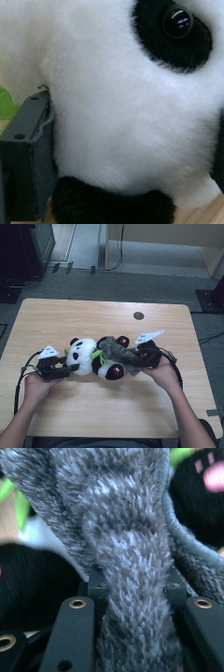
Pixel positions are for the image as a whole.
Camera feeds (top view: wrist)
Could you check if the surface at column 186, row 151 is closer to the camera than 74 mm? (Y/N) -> N
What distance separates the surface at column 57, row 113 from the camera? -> ~87 mm
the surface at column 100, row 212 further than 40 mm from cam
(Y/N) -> Y
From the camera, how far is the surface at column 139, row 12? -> ~87 mm
